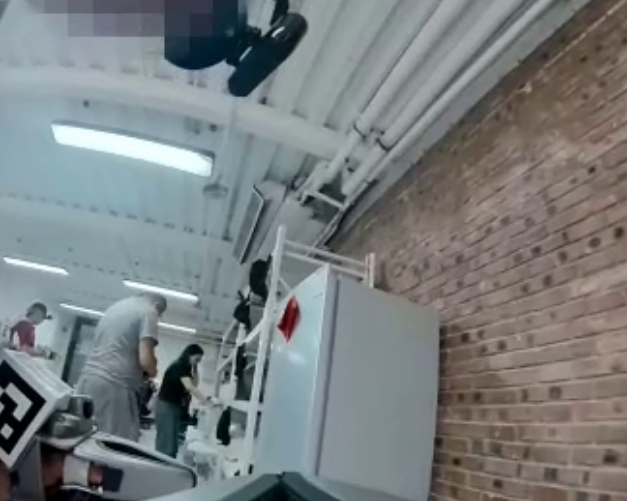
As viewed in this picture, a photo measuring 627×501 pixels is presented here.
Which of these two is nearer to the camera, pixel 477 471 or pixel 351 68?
pixel 477 471

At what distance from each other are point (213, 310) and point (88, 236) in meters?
2.19

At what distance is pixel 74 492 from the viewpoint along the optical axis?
0.446 feet

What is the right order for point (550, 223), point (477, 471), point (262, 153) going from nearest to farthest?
1. point (477, 471)
2. point (550, 223)
3. point (262, 153)

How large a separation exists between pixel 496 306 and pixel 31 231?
5.54 meters

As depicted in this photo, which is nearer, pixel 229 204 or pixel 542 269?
pixel 542 269

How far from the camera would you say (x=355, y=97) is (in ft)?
6.38

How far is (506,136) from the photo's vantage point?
1204mm

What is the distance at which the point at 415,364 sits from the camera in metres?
1.01

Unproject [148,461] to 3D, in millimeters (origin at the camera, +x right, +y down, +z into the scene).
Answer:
(-137, 166, 175)

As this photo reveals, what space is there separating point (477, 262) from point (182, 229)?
131.21 inches

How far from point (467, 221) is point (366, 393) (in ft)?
2.93

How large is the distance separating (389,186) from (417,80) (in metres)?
0.77

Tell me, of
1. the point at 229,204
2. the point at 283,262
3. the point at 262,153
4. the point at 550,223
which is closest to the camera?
the point at 550,223

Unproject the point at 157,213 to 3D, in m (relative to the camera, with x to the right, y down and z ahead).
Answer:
(-1.829, -0.510, 3.316)

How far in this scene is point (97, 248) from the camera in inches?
151.81

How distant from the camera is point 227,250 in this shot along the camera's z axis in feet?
12.33

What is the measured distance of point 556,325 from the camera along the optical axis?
0.76 metres

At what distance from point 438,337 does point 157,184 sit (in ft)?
9.65

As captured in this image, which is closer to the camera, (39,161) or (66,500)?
(66,500)

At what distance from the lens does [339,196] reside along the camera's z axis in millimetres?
2239

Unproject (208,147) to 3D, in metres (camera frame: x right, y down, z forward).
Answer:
(-0.863, -0.896, 2.447)

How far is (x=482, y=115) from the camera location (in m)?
1.39
